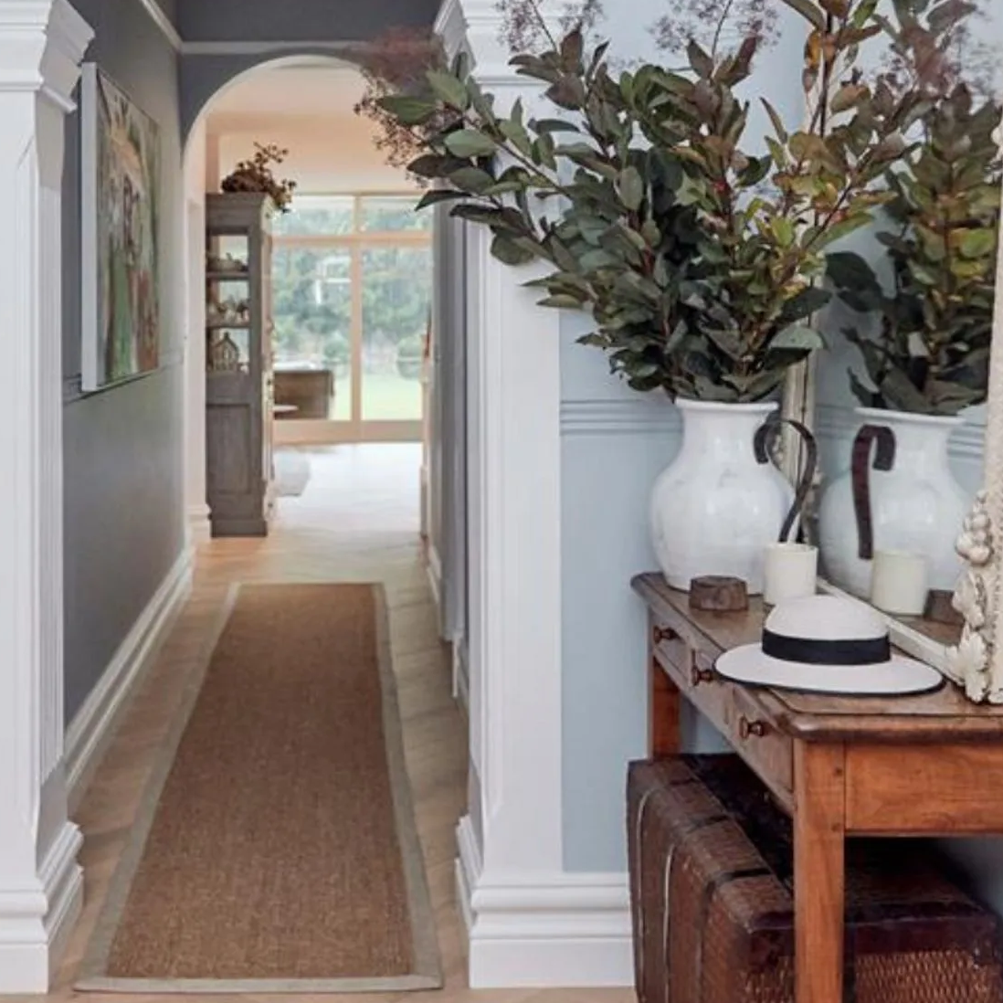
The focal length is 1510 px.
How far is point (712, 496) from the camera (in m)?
2.625
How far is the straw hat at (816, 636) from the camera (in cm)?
204.7
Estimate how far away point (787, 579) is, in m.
2.381
